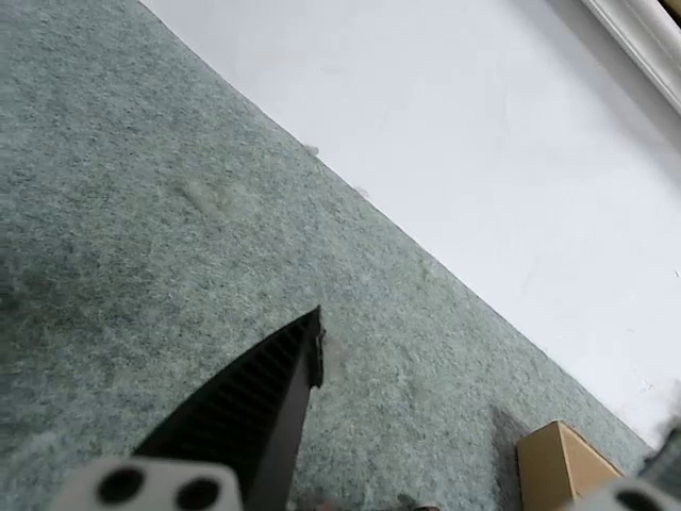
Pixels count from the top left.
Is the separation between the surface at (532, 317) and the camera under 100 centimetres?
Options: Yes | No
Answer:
Yes
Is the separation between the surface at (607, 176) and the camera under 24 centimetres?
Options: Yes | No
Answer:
No
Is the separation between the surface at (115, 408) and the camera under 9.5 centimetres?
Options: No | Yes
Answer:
No
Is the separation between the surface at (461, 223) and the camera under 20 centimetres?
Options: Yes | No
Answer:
No
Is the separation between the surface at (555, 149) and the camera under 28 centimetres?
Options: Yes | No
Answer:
No
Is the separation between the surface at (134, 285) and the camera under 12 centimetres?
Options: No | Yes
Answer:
No
